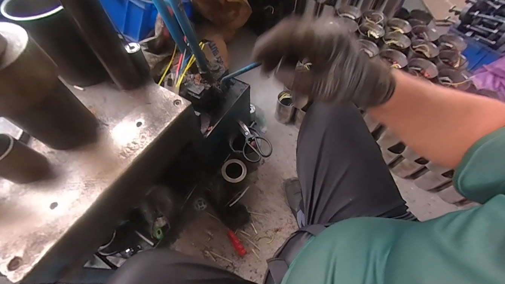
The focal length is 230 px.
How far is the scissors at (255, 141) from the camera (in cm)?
82.6
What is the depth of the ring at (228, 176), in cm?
82.9
